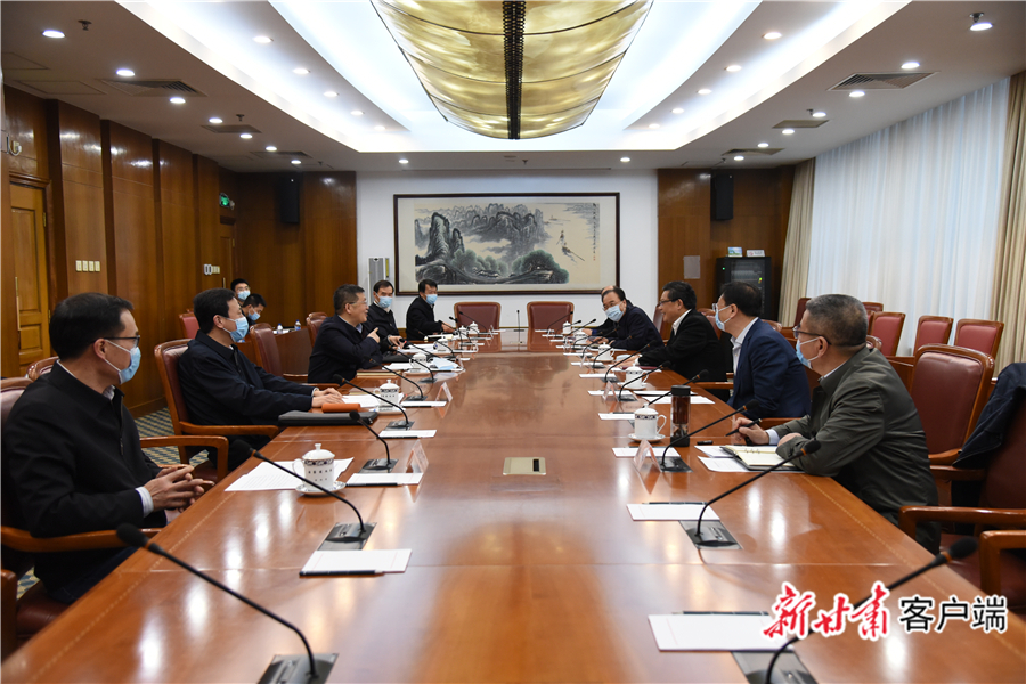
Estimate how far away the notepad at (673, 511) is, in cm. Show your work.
Edges: (629, 511), (715, 512)
Actual span across the view ≈ 21.9 cm
Apparent span = √((715 − 629)² + (512 − 511)²) = 86 px
Focal length ≈ 910 px
Depth = focal length × actual span / apparent span = 910 × 21.9 / 86 = 231.7 cm
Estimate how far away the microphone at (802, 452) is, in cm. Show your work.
Edges: (694, 536), (815, 439)
Actual span across the view ≈ 35.0 cm
Apparent span = √((815 − 694)² + (536 − 439)²) = 155 px
Depth = focal length × actual span / apparent span = 910 × 35.0 / 155 = 205.5 cm
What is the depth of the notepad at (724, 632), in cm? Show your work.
Edges: (654, 637), (784, 637)
Actual span across the view ≈ 21.6 cm
Apparent span = 784 − 654 = 130 px
Depth = focal length × actual span / apparent span = 910 × 21.6 / 130 = 151.2 cm
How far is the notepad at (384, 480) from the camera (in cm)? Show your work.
Edges: (348, 479), (421, 479)
Actual span across the view ≈ 21.7 cm
Apparent span = 421 − 348 = 73 px
Depth = focal length × actual span / apparent span = 910 × 21.7 / 73 = 270.5 cm
